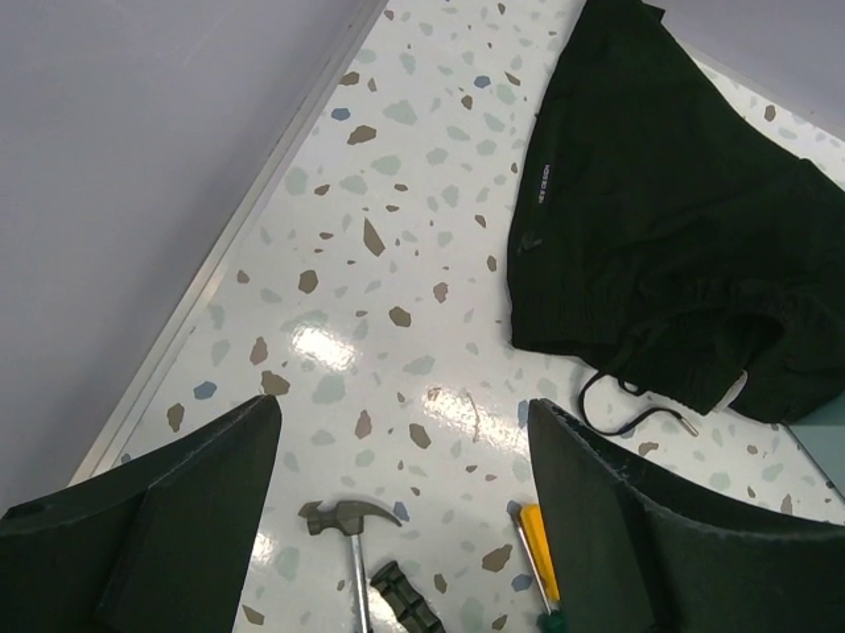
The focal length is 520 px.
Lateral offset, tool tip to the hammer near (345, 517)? left by 5.1 centimeters
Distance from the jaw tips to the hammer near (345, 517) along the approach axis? 5.5 centimeters
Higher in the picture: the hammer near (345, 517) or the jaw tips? the jaw tips
